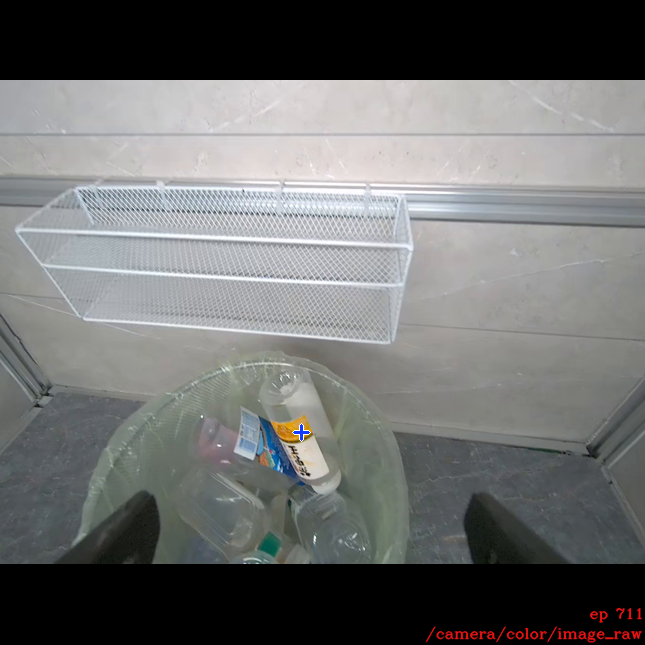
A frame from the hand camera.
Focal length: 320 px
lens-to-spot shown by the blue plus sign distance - 33cm
